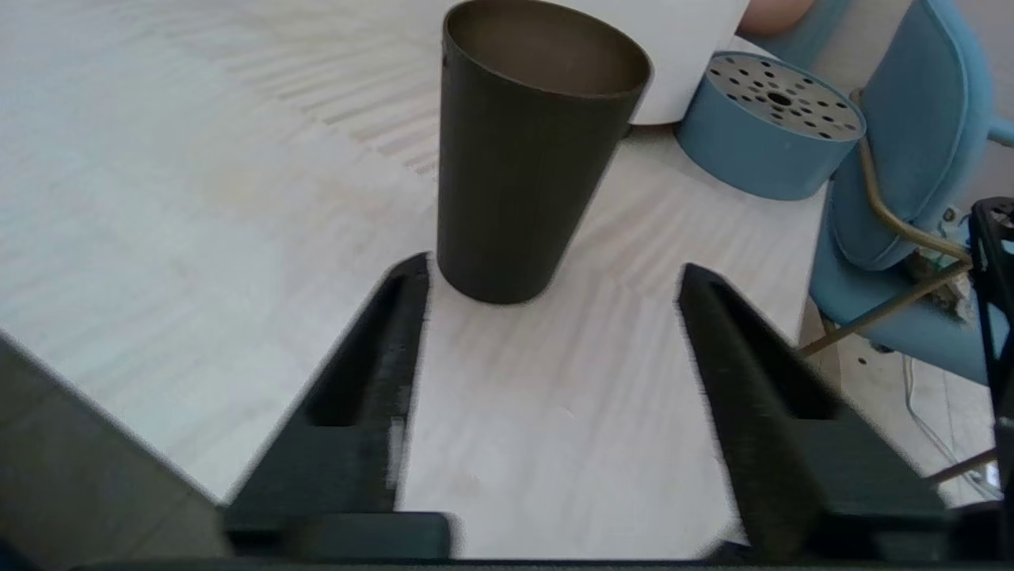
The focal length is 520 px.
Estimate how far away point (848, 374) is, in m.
1.287
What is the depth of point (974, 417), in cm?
127.6
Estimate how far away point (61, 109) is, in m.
0.300
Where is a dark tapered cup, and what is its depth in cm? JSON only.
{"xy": [547, 74], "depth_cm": 22.5}
